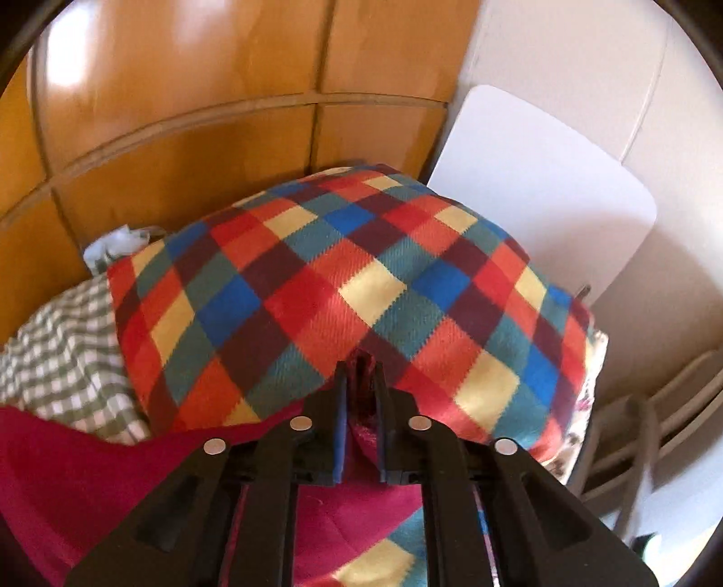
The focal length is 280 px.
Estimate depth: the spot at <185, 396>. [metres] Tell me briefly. Relative to the camera, the spot at <185, 396> sits at a depth of 0.171 m.
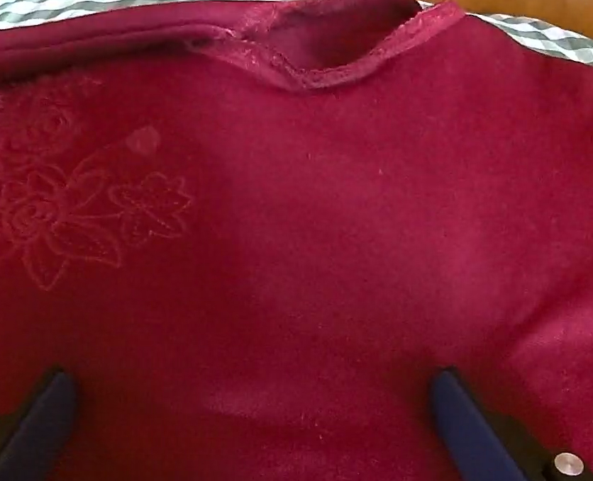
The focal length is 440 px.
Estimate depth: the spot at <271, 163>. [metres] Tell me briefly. Relative to the camera, the spot at <271, 163> sits at a depth of 0.148 m.
